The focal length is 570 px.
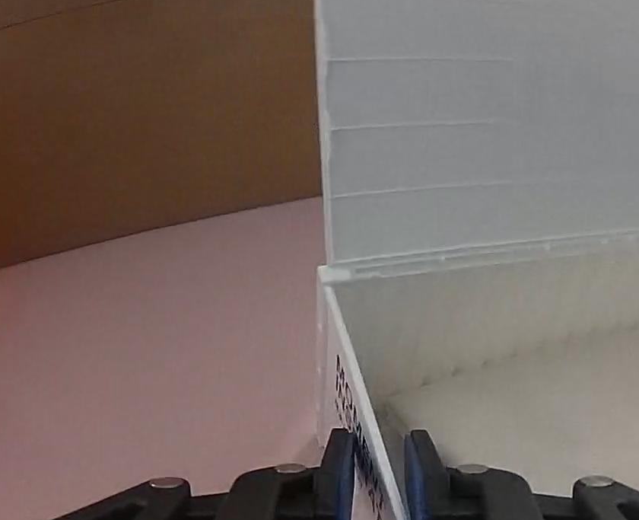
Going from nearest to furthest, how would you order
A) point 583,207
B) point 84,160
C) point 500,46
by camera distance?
point 500,46
point 583,207
point 84,160

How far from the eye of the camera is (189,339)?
0.899 ft

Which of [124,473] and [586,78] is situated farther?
[124,473]

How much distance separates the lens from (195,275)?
0.309 metres

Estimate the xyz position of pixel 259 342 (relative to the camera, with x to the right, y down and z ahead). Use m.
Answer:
(-0.029, 0.039, 0.274)

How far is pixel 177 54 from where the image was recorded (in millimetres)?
262

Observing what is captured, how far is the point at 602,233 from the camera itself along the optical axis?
193 millimetres

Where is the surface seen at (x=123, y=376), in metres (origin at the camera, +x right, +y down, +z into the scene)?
(-0.094, 0.054, 0.257)

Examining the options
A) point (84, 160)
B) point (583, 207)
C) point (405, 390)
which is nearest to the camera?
point (583, 207)

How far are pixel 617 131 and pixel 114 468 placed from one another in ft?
0.775

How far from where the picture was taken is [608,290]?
0.669 ft

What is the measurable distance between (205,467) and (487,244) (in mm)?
143

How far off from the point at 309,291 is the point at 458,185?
0.142 metres

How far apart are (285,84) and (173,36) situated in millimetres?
67

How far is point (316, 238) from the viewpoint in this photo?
0.333 metres

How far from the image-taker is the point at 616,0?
156 millimetres

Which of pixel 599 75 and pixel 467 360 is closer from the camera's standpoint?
pixel 599 75

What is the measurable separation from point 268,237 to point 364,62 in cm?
19.0

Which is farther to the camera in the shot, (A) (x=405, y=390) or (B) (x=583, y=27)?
(A) (x=405, y=390)

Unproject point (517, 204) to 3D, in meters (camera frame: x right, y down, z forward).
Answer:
(0.065, -0.019, 0.181)

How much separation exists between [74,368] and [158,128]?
129mm

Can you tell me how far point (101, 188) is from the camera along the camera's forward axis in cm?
30.1

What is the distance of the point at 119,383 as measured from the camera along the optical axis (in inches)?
9.96
